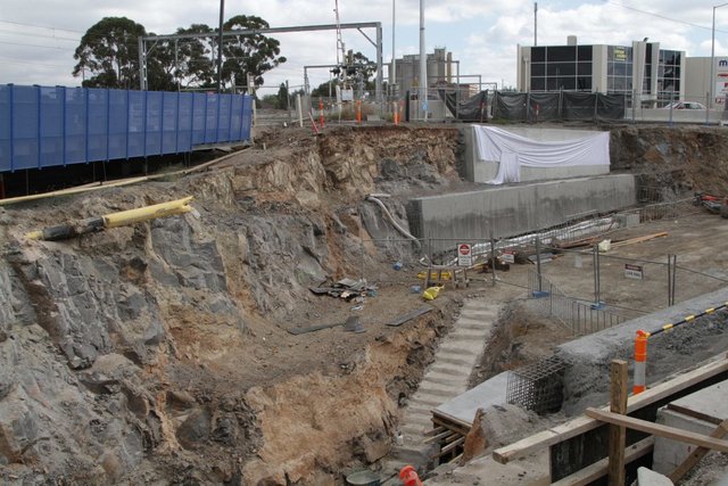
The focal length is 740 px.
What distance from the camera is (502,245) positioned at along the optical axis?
1014 inches

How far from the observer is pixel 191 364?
15.1 metres

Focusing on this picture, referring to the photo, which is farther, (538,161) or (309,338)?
(538,161)

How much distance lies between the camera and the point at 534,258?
957 inches

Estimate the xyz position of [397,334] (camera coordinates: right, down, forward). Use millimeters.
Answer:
(819, 2220, 18062)

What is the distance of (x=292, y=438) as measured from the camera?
1445 centimetres

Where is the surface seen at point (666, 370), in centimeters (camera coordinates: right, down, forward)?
(452, 191, 1109)

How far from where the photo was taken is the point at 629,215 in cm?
3055

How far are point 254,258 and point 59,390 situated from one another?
785 centimetres

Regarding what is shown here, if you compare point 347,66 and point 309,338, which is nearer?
point 309,338

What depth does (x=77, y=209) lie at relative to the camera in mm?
15312

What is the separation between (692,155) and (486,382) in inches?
990

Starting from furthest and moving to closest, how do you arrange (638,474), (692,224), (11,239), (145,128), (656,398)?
(692,224), (145,128), (11,239), (656,398), (638,474)

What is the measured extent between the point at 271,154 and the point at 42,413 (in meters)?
13.4

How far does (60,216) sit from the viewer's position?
49.0 ft

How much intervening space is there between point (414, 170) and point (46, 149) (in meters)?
14.5

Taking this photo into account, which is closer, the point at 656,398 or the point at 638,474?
the point at 638,474

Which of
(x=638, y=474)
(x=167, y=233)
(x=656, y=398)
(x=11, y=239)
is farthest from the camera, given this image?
(x=167, y=233)

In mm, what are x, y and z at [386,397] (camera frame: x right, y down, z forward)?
(500, 3487, 16688)

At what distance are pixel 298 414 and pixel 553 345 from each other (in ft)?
18.5

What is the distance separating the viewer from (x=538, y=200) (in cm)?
2953

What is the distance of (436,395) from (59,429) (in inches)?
329

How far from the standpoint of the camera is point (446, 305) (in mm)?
19922
